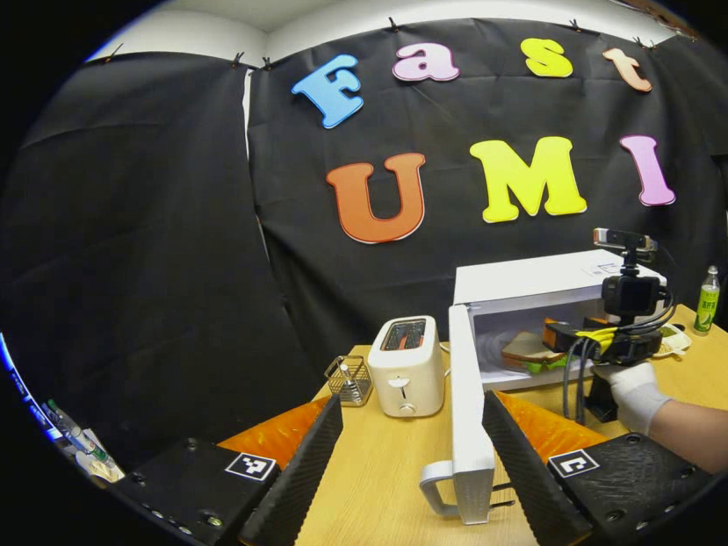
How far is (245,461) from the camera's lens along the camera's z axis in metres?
0.070

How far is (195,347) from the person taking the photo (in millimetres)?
656

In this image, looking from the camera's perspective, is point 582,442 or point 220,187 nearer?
point 582,442

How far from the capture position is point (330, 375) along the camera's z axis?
587mm

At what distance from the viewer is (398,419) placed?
0.479 metres

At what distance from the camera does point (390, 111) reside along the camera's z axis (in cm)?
74.2

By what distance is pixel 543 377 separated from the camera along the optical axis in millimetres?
428

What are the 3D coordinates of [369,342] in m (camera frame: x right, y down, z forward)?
(0.012, 0.256, 0.885)

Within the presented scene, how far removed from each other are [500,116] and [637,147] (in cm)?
50.6

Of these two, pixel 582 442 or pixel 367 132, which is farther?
pixel 367 132

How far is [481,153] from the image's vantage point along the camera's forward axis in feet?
2.317

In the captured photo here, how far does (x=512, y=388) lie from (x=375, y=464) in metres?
0.308

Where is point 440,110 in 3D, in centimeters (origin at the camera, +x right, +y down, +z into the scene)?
(20.7, -57.6, 70.9)

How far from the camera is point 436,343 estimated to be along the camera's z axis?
1.668 feet

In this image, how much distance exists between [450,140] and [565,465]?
2.854 ft

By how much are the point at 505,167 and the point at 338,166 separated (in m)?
0.502

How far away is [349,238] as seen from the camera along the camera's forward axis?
2.722 feet

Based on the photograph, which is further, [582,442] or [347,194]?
[347,194]

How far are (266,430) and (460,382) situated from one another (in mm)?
199

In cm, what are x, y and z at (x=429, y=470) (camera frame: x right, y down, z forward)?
(4.7, 19.7, 18.4)

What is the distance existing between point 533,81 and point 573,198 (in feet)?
1.618
